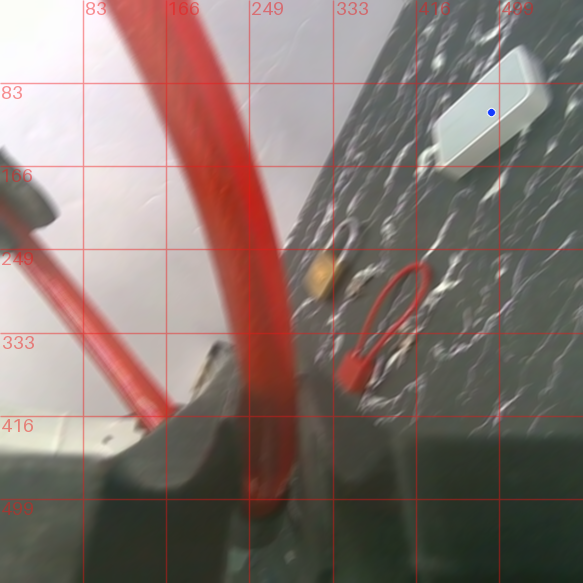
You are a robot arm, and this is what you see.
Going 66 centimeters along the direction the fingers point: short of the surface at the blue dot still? No
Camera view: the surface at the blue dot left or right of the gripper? right
